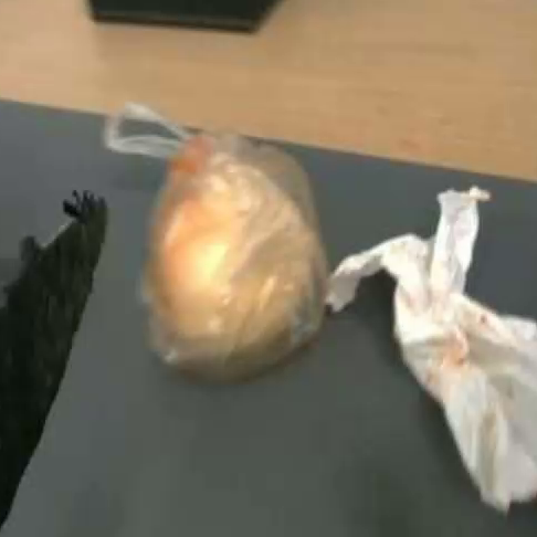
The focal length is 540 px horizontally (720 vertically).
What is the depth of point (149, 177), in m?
0.38
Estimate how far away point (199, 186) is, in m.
0.25
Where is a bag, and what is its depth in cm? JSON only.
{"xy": [238, 270], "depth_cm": 23.7}
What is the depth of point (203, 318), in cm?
23.9
